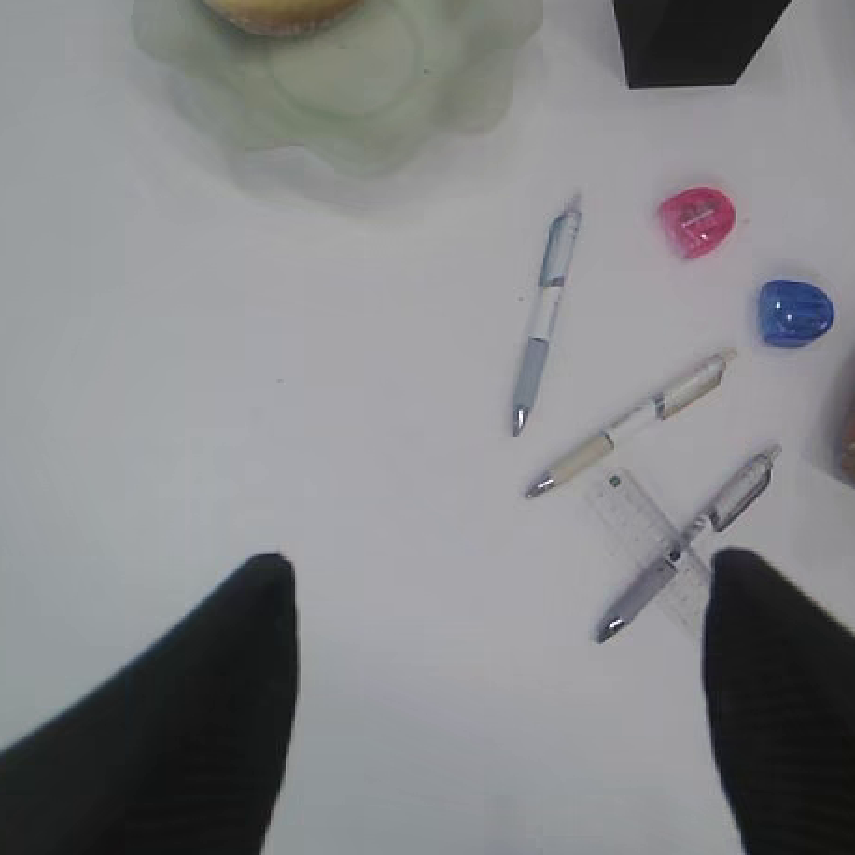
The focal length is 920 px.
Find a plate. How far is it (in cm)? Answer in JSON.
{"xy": [415, 66], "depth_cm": 54.8}
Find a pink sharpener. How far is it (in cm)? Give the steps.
Location: (697, 219)
Endpoints: (668, 236), (733, 203)
Size in the image = √((733 - 668)² + (236 - 203)²) = 73 px
Real size ≈ 4.1 cm
Depth = focal length × real size / size in the image = 920 × 4.1 / 73 = 51.7 cm
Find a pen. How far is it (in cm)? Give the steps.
Location: (704, 378)
Endpoints: (526, 494), (733, 360)
Size in the image = √((733 - 526)² + (494 - 360)²) = 247 px
Real size ≈ 14.4 cm
Depth = focal length × real size / size in the image = 920 × 14.4 / 247 = 53.6 cm
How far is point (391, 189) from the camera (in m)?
0.53
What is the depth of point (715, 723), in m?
0.12
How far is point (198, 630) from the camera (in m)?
0.10
